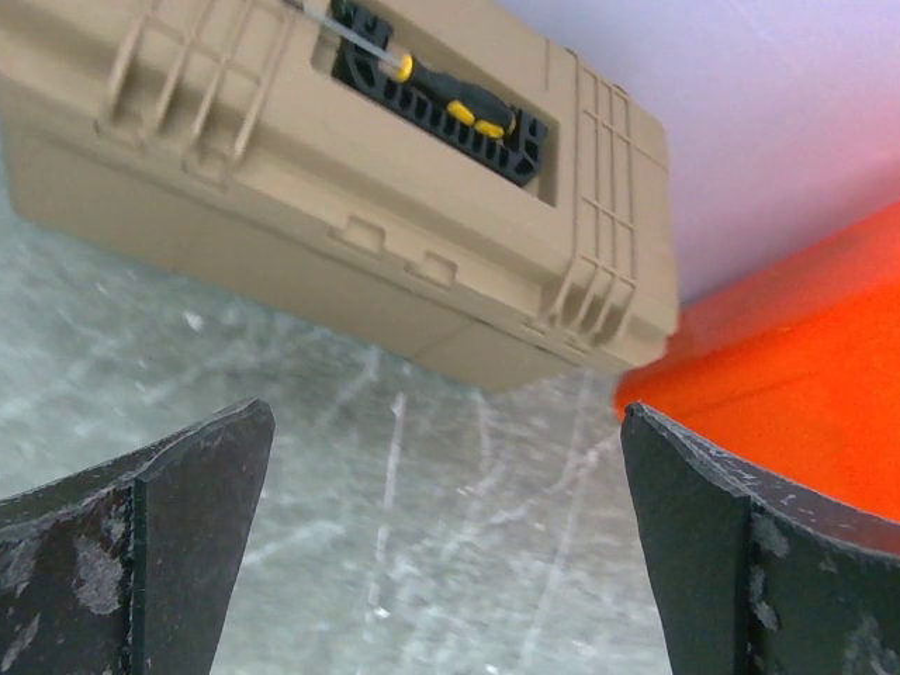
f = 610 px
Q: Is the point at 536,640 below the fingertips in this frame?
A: Yes.
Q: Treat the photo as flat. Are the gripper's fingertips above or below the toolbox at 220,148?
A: Below.
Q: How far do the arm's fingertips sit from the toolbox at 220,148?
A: 211 mm.
